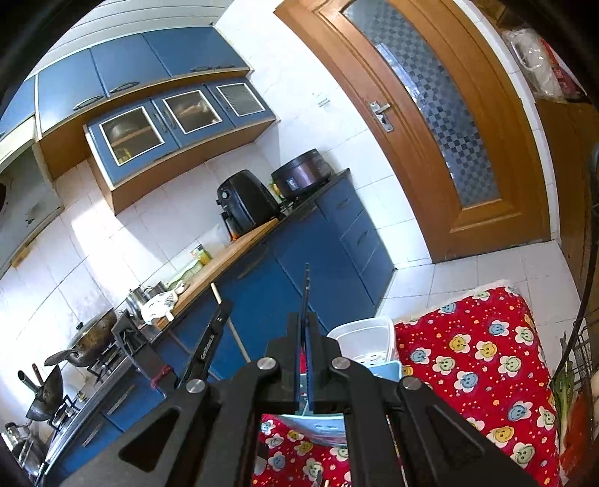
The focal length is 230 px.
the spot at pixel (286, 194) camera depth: 127 cm
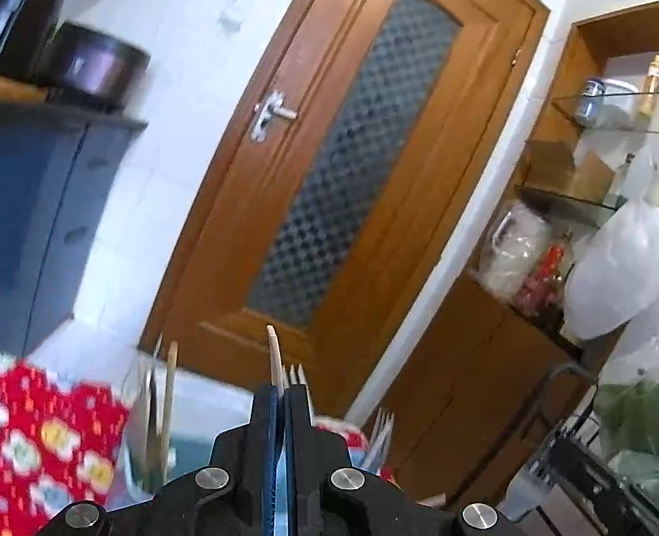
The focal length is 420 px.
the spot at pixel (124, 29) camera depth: 113 cm
